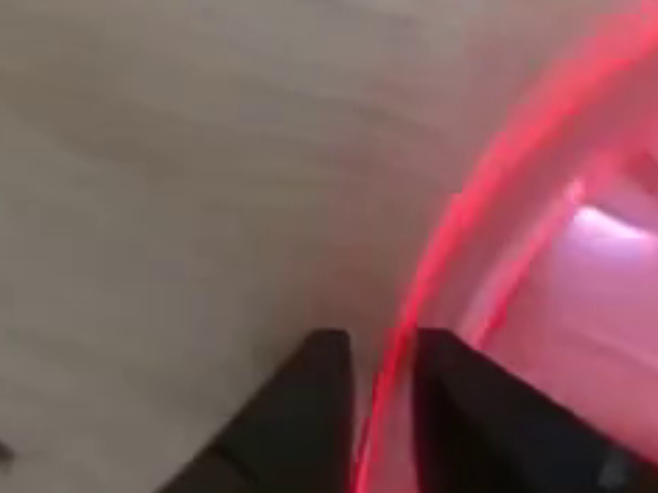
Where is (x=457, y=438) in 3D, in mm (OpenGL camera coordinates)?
(12, -18, -85)

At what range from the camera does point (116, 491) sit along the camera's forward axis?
110 millimetres

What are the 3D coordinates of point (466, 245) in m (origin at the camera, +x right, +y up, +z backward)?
(0.017, 0.000, -0.117)

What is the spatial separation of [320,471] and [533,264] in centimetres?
5.9

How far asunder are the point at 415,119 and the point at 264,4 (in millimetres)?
24

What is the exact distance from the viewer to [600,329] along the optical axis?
0.420ft

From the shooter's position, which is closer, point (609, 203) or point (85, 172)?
point (85, 172)

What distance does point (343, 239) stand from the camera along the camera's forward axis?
0.112m

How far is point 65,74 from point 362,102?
35 mm

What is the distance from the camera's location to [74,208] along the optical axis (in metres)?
0.099

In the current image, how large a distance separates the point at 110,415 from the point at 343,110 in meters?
0.045

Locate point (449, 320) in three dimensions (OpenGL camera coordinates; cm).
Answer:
(1.5, -0.9, -11.8)

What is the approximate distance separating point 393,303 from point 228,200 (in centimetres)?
2.6

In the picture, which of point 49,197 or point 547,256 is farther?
point 547,256

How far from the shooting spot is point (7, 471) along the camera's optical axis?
0.341 ft

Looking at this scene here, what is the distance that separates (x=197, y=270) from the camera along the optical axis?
10.6 centimetres

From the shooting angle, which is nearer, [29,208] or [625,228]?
[29,208]

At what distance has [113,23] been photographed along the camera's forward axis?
0.311 ft

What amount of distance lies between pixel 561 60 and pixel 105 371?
6.9 cm

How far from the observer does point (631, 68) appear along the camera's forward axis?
0.121 m

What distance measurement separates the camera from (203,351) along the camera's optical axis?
4.30 inches
